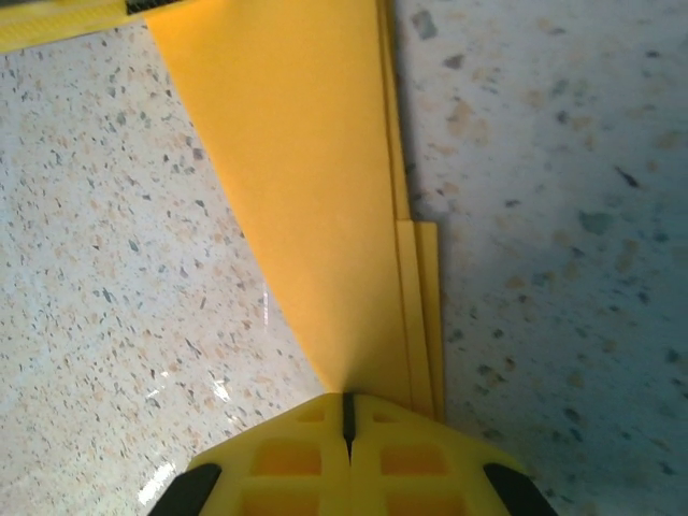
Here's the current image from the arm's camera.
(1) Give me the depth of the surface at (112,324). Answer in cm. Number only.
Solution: 13.9
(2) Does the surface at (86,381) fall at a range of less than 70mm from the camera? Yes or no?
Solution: No.
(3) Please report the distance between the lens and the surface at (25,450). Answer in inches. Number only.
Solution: 8.6
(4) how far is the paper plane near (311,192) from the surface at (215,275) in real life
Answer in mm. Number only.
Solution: 41
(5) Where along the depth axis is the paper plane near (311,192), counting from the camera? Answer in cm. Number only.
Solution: 8.1
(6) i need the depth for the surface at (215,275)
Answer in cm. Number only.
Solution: 10.7
